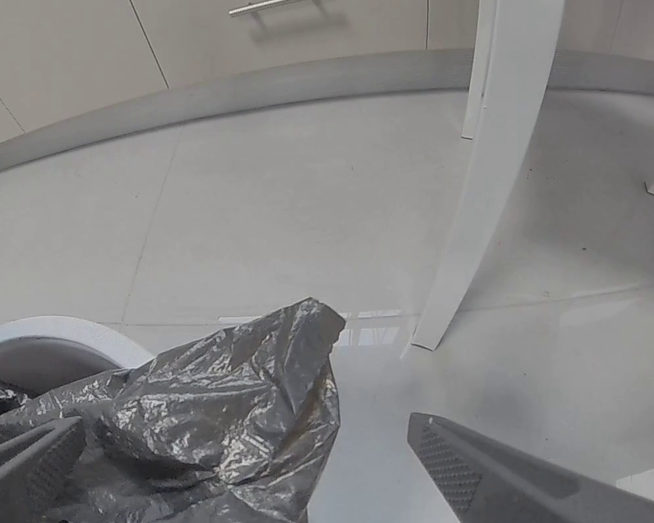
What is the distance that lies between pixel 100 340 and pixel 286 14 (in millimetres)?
530

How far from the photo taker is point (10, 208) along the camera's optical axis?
1.813ft

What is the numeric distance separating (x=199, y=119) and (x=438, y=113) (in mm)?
473

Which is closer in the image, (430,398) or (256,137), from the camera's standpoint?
(430,398)

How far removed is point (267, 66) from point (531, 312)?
1.724 feet

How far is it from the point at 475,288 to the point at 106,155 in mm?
730

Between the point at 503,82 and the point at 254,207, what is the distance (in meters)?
0.400

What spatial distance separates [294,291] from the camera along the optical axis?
411mm

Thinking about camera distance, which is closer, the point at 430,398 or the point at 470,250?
the point at 470,250

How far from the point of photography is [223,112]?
643 mm

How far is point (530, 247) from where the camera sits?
427 mm

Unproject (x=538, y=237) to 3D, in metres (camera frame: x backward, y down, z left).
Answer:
(-0.436, -0.030, -0.283)

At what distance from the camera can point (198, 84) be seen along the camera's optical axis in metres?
0.571

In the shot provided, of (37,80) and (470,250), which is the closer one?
(470,250)

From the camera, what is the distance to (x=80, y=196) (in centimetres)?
54.5

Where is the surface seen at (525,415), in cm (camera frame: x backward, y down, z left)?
(-31.9, 15.2, -20.7)

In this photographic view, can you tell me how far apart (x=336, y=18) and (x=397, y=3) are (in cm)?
9.7

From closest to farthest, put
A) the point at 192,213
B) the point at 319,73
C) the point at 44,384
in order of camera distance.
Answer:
the point at 44,384 < the point at 192,213 < the point at 319,73

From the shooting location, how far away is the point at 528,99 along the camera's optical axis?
0.136 m

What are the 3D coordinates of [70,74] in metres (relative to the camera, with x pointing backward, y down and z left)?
(-0.453, -0.350, 0.450)

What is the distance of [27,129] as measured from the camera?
0.520 metres

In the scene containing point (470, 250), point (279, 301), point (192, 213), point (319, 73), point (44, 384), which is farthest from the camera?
point (319, 73)

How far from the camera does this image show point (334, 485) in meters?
0.291
